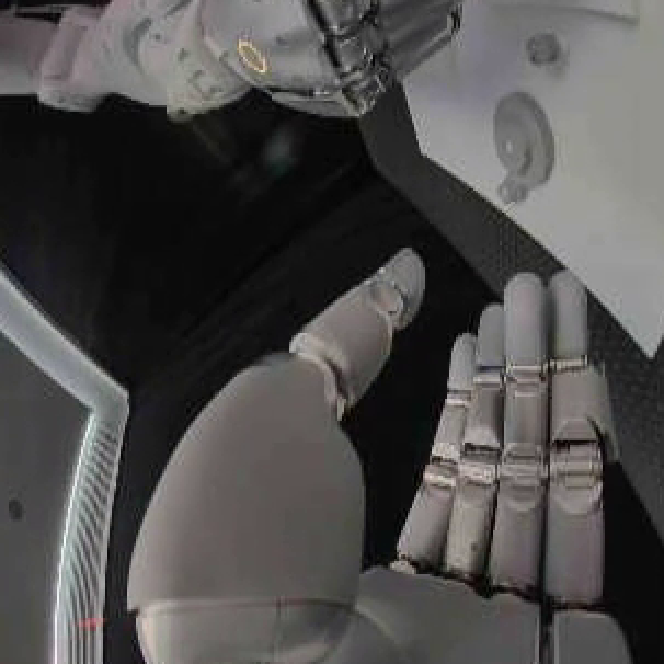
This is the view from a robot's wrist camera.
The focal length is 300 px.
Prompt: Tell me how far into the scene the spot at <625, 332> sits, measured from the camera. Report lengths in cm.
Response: 15.7 centimetres

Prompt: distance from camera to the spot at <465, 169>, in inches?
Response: 13.2 inches

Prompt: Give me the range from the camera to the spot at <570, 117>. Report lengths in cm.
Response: 13.7 centimetres

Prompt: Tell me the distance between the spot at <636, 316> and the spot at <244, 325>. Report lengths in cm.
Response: 158.5 centimetres

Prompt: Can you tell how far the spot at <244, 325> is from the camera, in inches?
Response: 61.9 inches

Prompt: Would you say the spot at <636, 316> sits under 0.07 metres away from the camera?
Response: no

